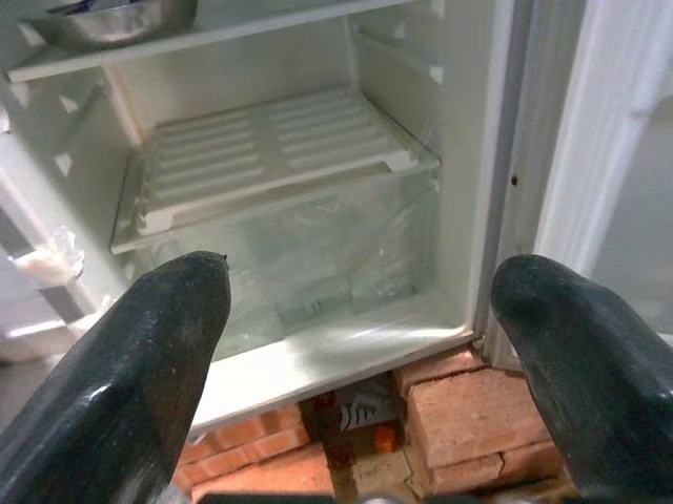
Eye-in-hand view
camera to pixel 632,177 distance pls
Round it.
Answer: 29 centimeters
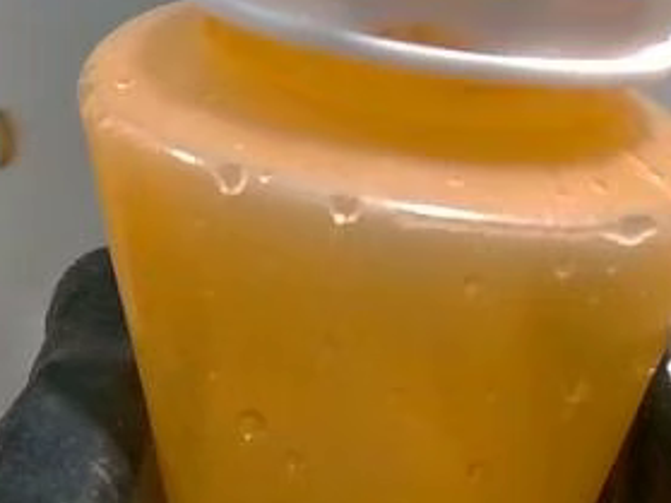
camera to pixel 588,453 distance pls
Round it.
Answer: 7 centimeters
